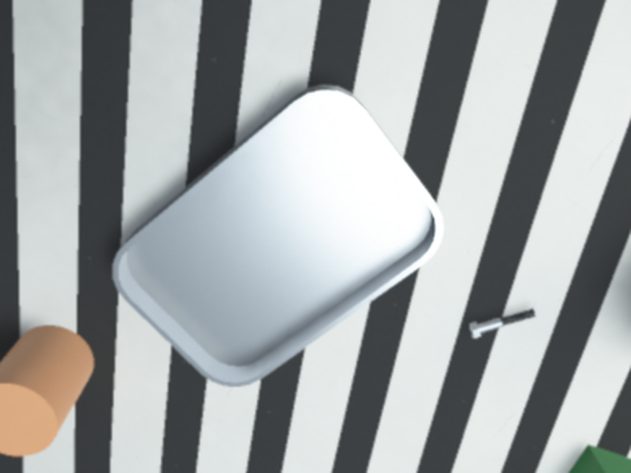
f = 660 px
Say which is nearer to the lens: the cylinder at x=31, y=390 or the bolt at x=500, y=322.
cylinder

Say which is nearer to the lens: point x=433, y=389 or point x=487, y=72.
point x=487, y=72

Say which is nearer to the lens: point x=57, y=91 or point x=438, y=465.
point x=57, y=91

Say which is nearer to the lens: the tray at x=280, y=239 or point x=10, y=465.
tray at x=280, y=239

What depth does the camera see point x=384, y=412 at? Give it in cm.
43.8

please estimate depth for point x=226, y=379
Give it in cm.
40.6

